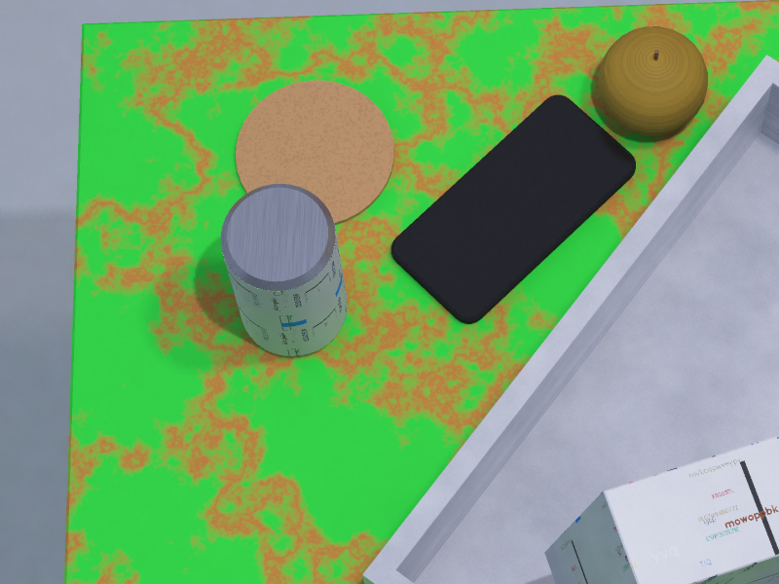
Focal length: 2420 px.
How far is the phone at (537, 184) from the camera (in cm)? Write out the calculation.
Physical size ≈ 15.3 cm
Endpoints: (426, 289), (599, 127)
Size in the image = √((599 − 426)² + (289 − 127)²) = 237 px
Depth = focal length × physical size / size in the image = 2420 × 15.3 / 237 = 156.2 cm
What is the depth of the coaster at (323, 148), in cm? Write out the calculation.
Physical size ≈ 10.0 cm
Endpoints: (244, 120), (390, 172)
Size in the image = √((390 − 244)² + (172 − 120)²) = 155 px
Depth = focal length × physical size / size in the image = 2420 × 10.0 / 155 = 156.1 cm
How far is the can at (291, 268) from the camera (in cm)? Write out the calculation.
Physical size ≈ 6.4 cm
Endpoints: (231, 282), (340, 258)
Size in the image = √((340 − 231)² + (282 − 258)²) = 112 px
Depth = focal length × physical size / size in the image = 2420 × 6.4 / 112 = 138.3 cm
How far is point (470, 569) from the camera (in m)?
1.428
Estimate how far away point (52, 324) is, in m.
2.504
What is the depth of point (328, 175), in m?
1.521
